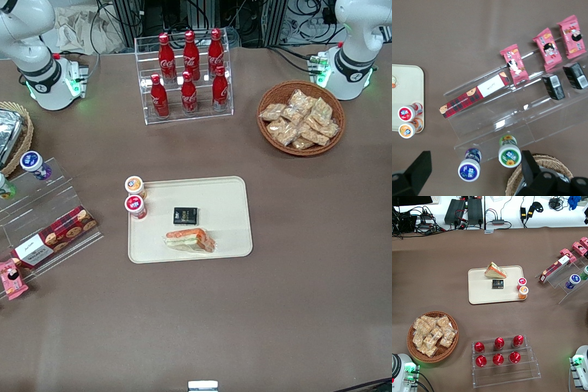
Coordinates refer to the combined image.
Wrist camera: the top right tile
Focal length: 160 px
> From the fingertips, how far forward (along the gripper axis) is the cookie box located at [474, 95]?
33.4 centimeters
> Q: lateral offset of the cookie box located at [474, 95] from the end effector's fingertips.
left 3.3 centimeters
